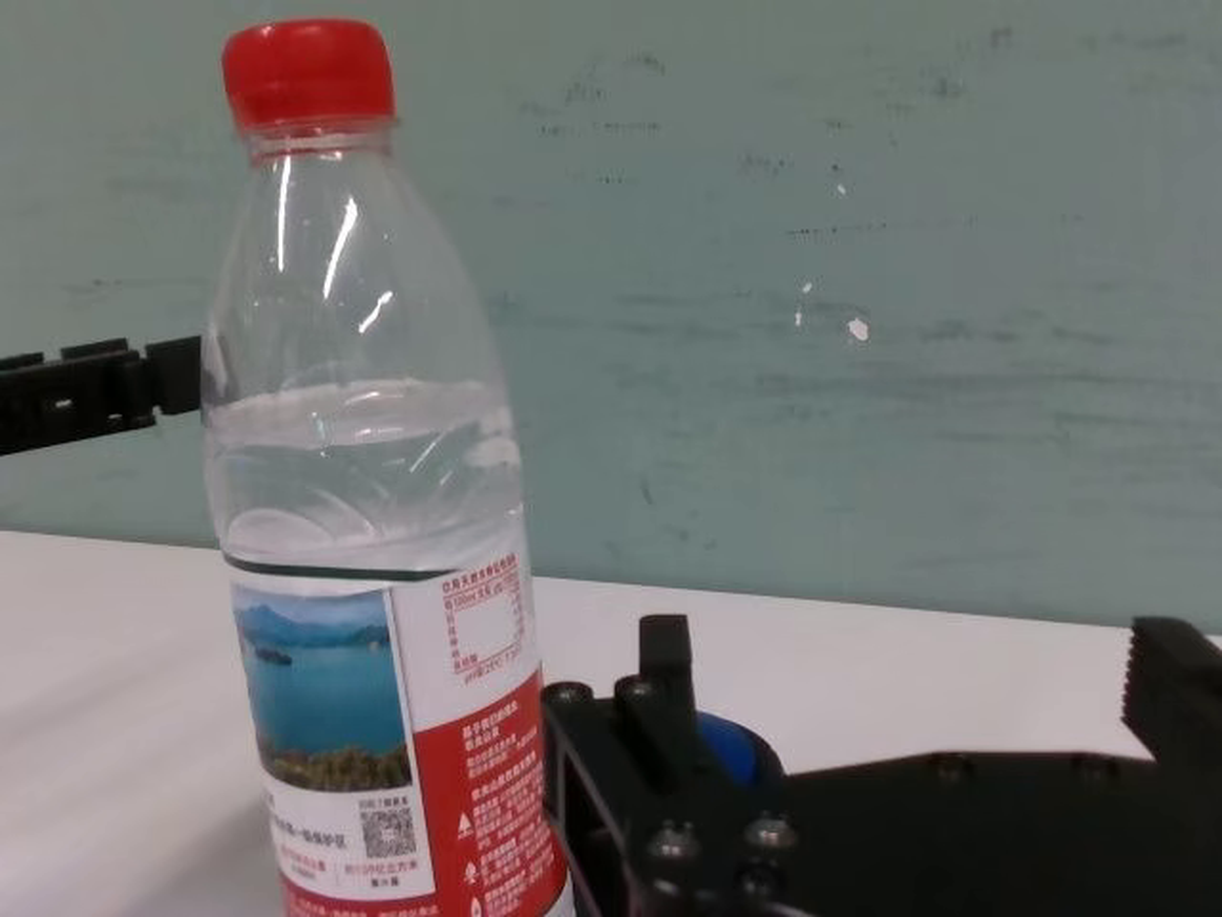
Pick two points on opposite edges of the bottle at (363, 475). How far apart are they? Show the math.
True size ≈ 6.2 cm
Edges: (209, 494), (518, 458)
Apparent size = sqrt((518 - 209)^2 + (494 - 458)^2) = 311 px
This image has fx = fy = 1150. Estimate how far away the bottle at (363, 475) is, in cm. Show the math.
Depth = focal length * true size / apparent size = 1150 * 6.2 / 311 = 22.9 cm
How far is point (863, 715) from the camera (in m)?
0.414
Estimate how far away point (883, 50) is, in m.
0.451
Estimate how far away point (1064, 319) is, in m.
0.449
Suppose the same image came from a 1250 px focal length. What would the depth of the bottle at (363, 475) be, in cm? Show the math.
Depth = focal length * true size / apparent size = 1250 * 6.2 / 311 = 24.9 cm
